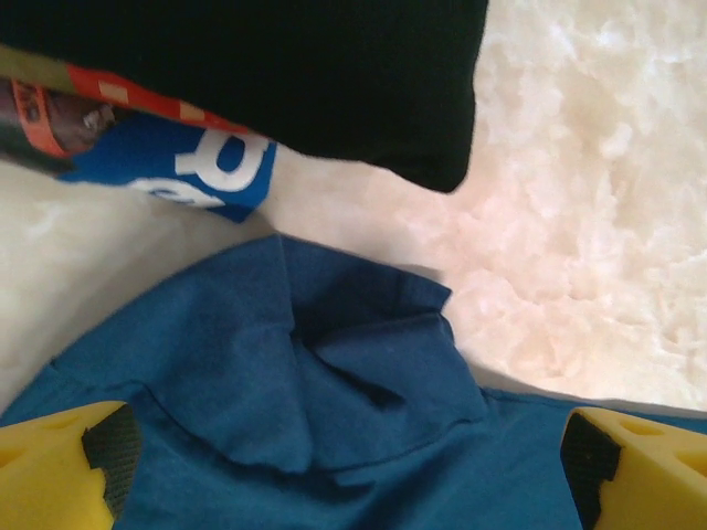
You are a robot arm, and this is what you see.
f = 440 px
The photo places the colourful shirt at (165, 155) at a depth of 14.3 centimeters.
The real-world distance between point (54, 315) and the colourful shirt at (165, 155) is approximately 8.6 centimeters.
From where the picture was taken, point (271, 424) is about 17.9 centimeters away.
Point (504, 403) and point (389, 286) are 8.6 centimeters apart.
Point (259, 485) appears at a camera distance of 18.0 centimeters.
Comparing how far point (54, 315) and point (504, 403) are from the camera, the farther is point (504, 403).
